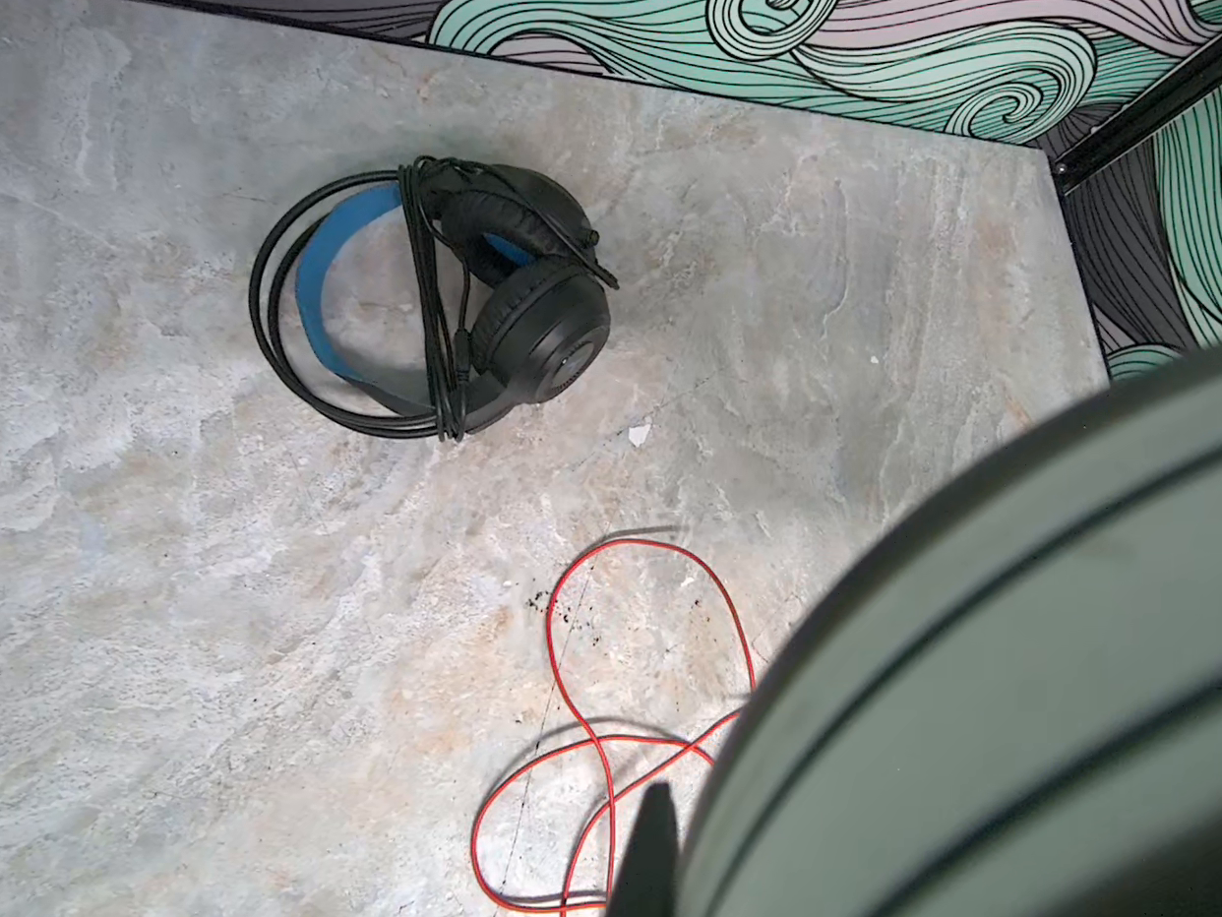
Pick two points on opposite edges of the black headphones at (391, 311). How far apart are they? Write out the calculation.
True size ≈ 22.5 cm
Opposite edges: (270, 365), (588, 225)
Size in pixels = √((588 − 270)² + (365 − 225)²) = 347 px
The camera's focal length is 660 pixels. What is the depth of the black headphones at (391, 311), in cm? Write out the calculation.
Distance = focal length × true size / size in pixels = 660 × 22.5 / 347 = 42.8 cm
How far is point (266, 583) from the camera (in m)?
0.409
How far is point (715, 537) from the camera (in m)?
0.524
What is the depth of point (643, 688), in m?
0.476
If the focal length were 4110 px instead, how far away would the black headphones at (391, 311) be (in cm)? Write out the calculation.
Distance = focal length × true size / size in pixels = 4110 × 22.5 / 347 = 266.5 cm
